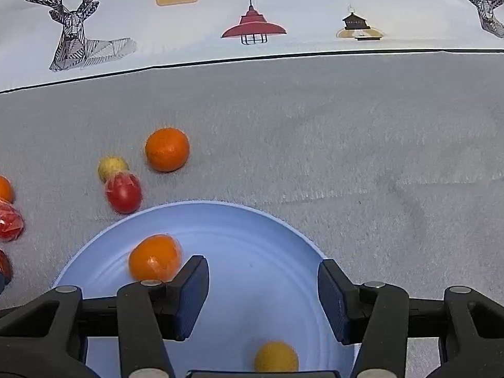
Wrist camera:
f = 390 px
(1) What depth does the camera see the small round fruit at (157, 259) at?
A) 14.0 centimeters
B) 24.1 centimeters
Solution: B) 24.1 centimeters
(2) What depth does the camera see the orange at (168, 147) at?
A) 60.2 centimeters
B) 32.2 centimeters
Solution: B) 32.2 centimeters
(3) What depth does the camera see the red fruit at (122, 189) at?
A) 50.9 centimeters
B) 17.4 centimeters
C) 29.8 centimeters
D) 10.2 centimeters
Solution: C) 29.8 centimeters
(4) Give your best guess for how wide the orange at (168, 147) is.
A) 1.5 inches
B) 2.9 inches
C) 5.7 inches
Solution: A) 1.5 inches
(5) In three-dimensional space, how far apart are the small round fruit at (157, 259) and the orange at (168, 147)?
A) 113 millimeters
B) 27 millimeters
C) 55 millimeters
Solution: A) 113 millimeters
